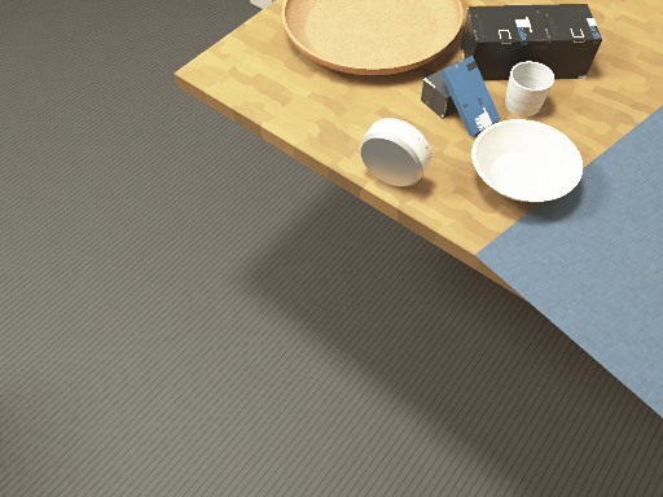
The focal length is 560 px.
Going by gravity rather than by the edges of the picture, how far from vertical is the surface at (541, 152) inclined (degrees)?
43°
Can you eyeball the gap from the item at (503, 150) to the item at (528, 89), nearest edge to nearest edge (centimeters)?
4.3 centimetres
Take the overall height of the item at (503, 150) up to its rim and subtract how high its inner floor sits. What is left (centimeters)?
3.1 centimetres
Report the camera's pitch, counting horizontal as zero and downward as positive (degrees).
57°
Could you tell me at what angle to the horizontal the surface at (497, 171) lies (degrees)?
2°
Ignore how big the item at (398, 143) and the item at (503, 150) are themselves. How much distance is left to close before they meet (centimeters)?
5.1 centimetres
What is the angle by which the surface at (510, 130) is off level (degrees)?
54°
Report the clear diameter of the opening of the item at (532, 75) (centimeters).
5.4 centimetres
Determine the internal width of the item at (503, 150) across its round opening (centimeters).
12.3 centimetres
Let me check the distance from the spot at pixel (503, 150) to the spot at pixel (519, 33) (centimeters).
17.6 centimetres
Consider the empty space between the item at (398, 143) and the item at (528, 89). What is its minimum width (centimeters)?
16.9 centimetres
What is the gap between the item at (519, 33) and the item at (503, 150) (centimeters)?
11.7 centimetres
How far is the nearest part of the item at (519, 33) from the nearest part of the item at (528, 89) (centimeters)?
2.1 centimetres
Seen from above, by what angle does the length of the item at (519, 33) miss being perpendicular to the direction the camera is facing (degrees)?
0°
